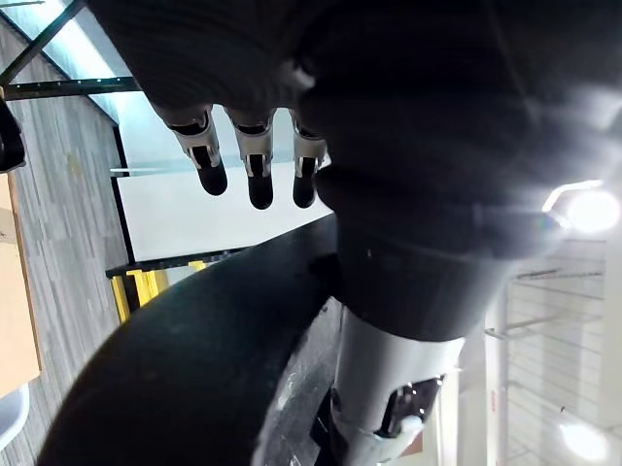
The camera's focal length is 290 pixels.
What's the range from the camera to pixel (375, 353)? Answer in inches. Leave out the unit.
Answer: 3.5
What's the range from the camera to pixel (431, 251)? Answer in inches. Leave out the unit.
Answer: 2.5
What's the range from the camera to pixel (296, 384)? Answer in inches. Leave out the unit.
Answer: 3.3
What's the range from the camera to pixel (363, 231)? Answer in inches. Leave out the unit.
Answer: 2.6
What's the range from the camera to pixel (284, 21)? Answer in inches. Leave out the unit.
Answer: 2.2
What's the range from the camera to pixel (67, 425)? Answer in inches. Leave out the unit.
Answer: 2.3
